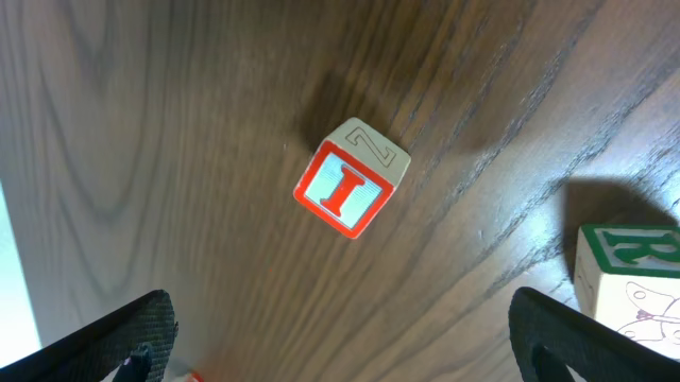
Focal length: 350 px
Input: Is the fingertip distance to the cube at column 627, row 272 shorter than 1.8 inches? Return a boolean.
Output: false
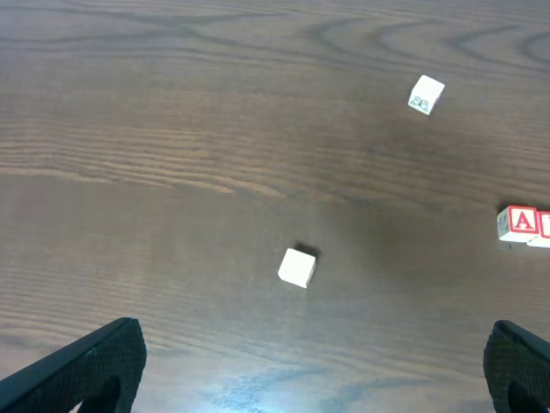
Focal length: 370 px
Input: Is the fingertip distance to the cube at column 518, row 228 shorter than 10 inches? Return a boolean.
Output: false
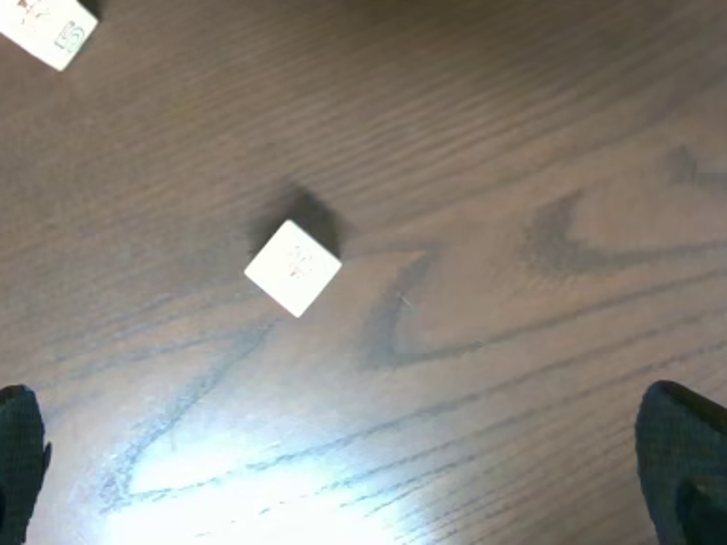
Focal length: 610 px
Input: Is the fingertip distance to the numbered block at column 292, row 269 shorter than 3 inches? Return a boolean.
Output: false
